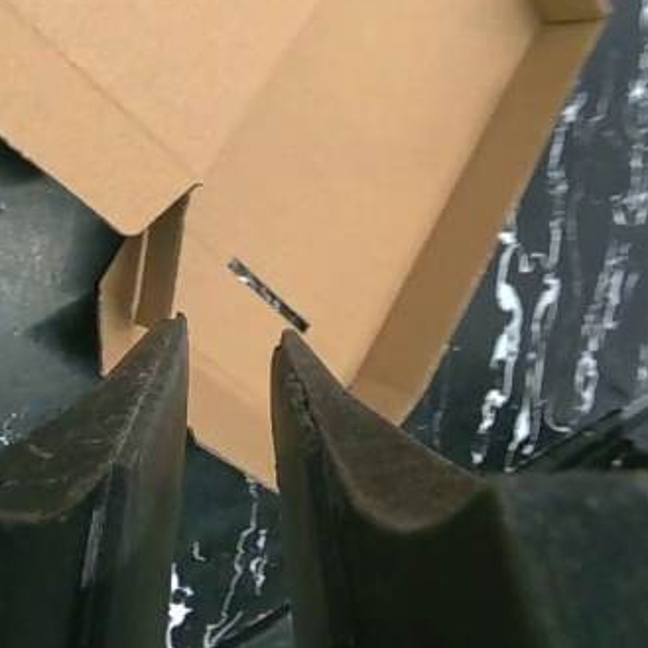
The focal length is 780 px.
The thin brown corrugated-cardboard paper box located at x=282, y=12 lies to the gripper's right.
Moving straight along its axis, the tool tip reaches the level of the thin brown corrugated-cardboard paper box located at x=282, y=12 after 4.4 in.
